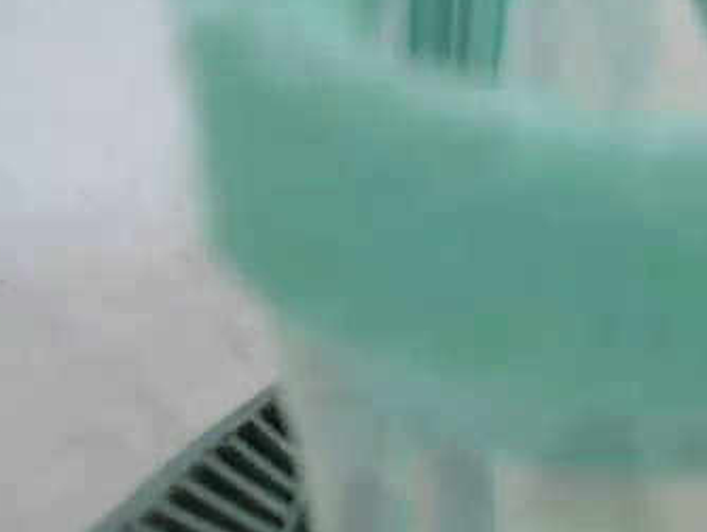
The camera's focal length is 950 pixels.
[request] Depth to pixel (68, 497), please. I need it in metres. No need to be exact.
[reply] Pixel (68, 497) sits about 0.25 m away.
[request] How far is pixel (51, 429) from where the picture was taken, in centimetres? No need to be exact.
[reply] I'd say 27 cm.
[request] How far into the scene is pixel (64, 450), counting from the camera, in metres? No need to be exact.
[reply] Pixel (64, 450) sits about 0.26 m away.
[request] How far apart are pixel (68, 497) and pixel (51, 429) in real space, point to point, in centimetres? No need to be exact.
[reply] They're about 2 cm apart.
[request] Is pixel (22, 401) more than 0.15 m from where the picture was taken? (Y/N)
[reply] Y
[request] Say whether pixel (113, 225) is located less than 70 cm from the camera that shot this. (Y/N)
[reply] Y
